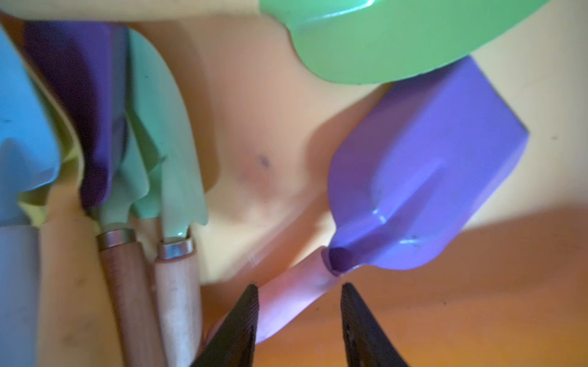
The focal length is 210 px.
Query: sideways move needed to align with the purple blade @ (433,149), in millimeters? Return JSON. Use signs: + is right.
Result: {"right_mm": 56}
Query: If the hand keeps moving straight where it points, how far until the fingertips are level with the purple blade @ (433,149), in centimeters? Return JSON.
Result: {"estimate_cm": 2}
